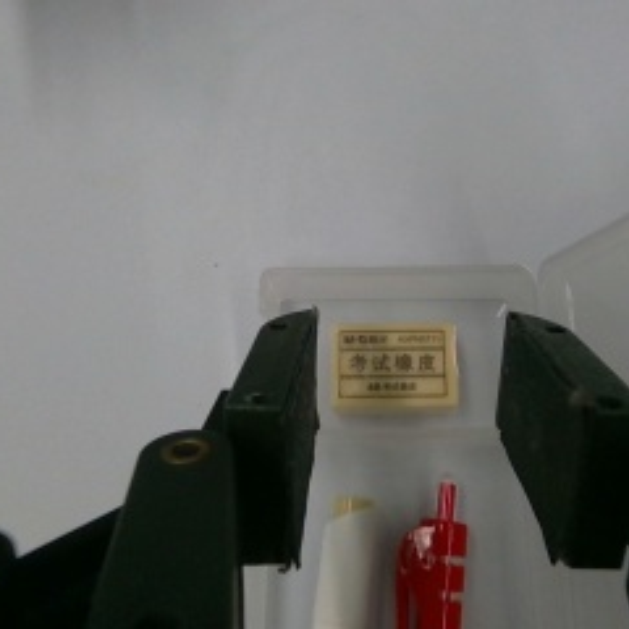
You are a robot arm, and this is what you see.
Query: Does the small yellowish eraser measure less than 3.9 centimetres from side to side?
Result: Yes
